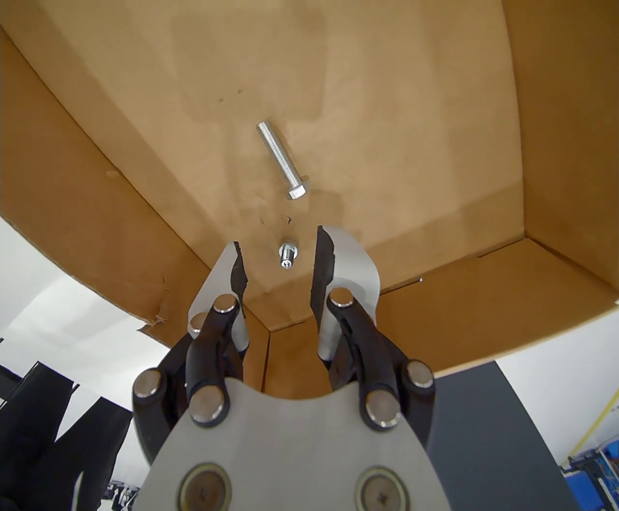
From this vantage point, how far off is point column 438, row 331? 134 millimetres.
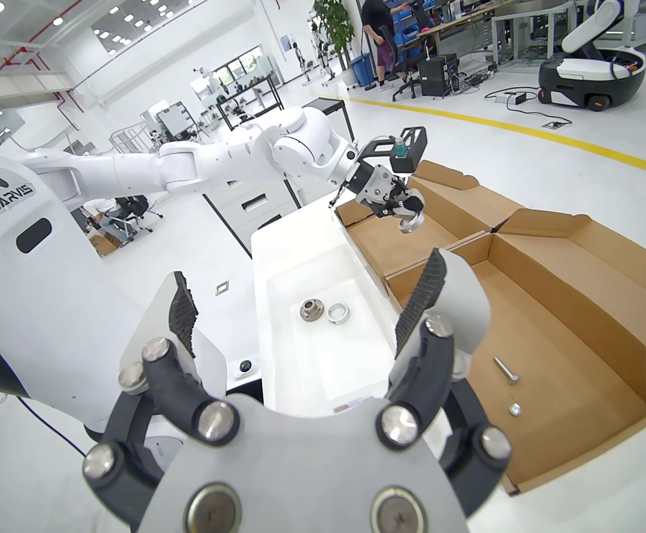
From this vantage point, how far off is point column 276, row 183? 1129 millimetres.
